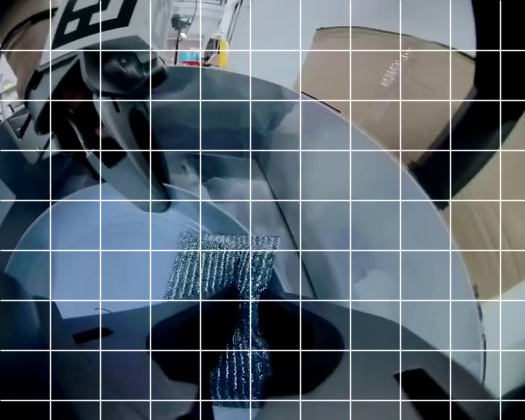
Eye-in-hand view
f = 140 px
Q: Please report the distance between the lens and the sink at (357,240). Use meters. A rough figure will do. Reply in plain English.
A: It's about 0.09 meters away.
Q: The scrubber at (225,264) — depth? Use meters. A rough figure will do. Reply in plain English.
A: The camera is 0.11 meters from the scrubber at (225,264).
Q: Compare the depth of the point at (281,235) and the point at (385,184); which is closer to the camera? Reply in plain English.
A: Should be the point at (385,184).
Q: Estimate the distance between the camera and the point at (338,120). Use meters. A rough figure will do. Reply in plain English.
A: It's 0.10 meters away.
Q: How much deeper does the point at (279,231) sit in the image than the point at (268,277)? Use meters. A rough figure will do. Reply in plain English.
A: Around 0.07 meters, I think.
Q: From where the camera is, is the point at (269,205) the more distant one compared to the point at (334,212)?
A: yes
